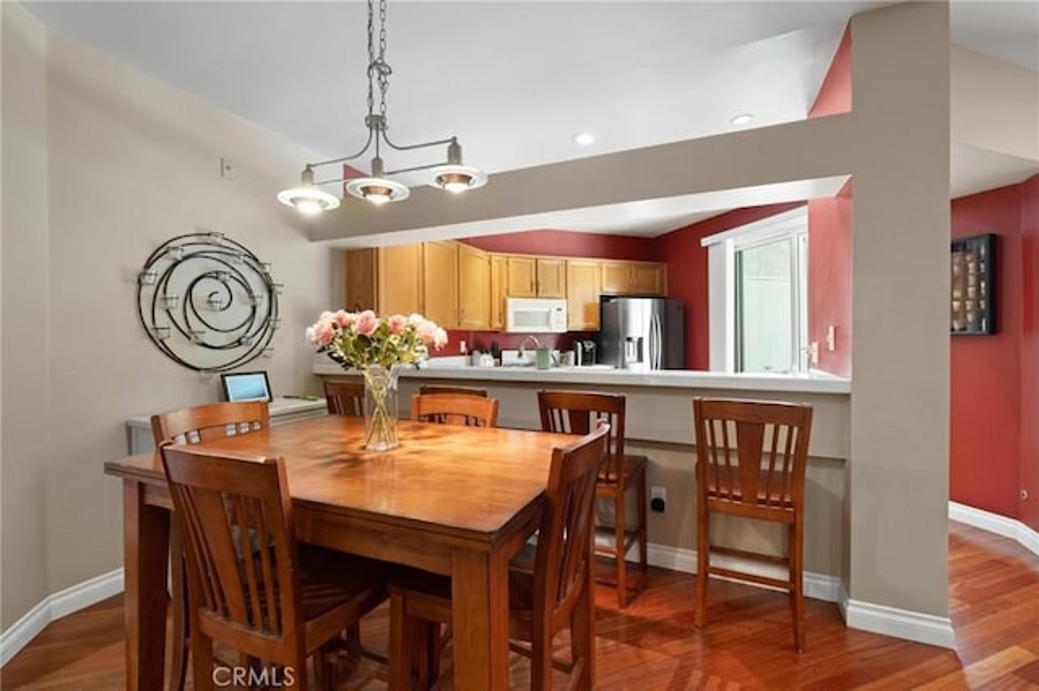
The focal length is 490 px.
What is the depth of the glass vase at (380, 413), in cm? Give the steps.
Opposite edges: (378, 365), (381, 451)
True size ≈ 34.4 cm
Size in the image = √((381 - 378)² + (451 - 365)²) = 86 px
Depth = focal length × true size / size in the image = 490 × 34.4 / 86 = 196.0 cm
